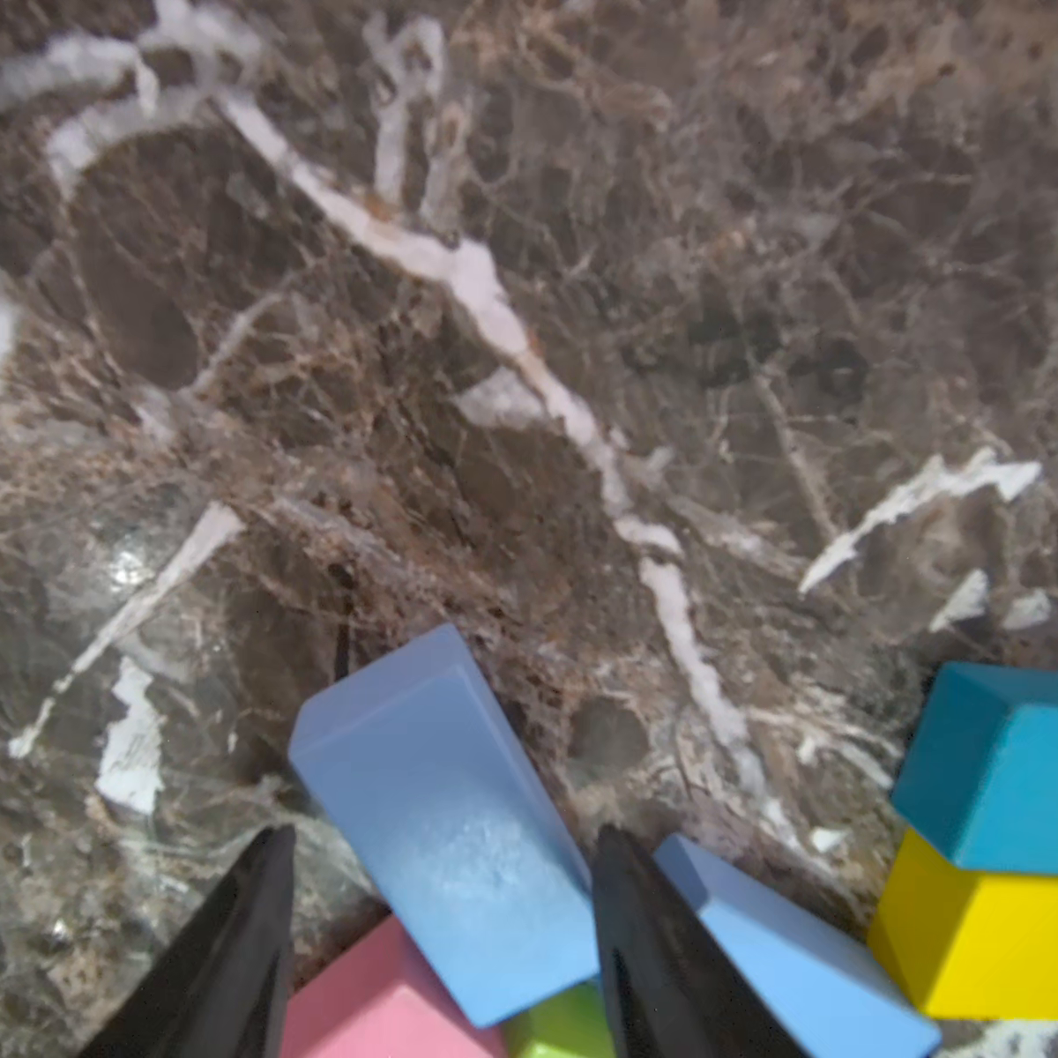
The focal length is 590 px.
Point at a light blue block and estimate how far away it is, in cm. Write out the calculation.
Location: (407, 755)
Edges: (373, 879), (542, 786)
Span in pixels = sqrt((542 - 373)^2 + (879 - 786)^2) = 193 px
Actual span ≈ 3.0 cm
Distance from the camera = focal length * actual span / span in pixels = 590 * 3.0 / 193 = 9.2 cm
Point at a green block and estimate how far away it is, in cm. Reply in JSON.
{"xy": [555, 1019], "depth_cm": 11.0}
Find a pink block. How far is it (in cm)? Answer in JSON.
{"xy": [378, 1008], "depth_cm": 10.0}
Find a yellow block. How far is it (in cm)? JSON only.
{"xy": [989, 945], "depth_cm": 10.5}
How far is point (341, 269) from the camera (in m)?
0.084
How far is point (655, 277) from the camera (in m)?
0.087
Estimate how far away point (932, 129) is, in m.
0.084
